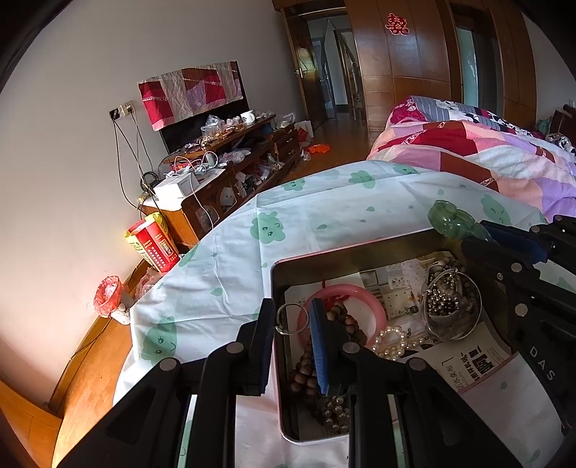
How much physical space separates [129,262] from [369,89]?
10.374 ft

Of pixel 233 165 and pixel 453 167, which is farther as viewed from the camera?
pixel 233 165

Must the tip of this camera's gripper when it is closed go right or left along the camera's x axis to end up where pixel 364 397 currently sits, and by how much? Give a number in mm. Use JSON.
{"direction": "right", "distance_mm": 22}

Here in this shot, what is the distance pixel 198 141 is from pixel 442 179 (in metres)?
1.388

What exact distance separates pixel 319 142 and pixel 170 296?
8.830ft

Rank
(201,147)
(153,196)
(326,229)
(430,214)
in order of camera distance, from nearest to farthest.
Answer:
(430,214)
(326,229)
(153,196)
(201,147)

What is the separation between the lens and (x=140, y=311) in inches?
8.95

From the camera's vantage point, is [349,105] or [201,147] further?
[349,105]

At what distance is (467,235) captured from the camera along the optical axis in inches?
4.22

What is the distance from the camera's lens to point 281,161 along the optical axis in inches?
69.64

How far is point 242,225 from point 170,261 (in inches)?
42.50

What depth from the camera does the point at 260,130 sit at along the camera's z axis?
5.210ft

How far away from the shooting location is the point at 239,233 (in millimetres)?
304

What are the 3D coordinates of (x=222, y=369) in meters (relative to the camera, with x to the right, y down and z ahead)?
(-0.023, 0.041, 0.064)

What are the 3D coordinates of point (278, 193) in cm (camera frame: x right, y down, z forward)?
(-1.9, -9.2, 36.3)

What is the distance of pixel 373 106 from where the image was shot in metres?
2.353

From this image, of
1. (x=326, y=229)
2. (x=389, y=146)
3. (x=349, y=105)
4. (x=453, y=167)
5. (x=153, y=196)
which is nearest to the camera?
(x=326, y=229)

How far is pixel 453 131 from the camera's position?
0.560m

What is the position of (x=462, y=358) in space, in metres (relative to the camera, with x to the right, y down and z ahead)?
(0.144, 0.092, 0.127)

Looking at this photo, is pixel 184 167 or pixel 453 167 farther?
pixel 184 167

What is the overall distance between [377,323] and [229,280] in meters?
0.163

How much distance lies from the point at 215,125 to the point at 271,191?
1.172 m

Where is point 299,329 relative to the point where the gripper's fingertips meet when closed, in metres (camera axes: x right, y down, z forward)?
(0.008, 0.036, 0.052)

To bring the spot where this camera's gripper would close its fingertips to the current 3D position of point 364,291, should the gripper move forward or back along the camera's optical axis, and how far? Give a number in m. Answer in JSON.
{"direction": "forward", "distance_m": 0.063}

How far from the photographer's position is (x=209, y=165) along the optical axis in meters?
1.141

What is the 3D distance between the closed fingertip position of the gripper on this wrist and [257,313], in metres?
0.091

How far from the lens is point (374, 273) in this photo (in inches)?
8.53
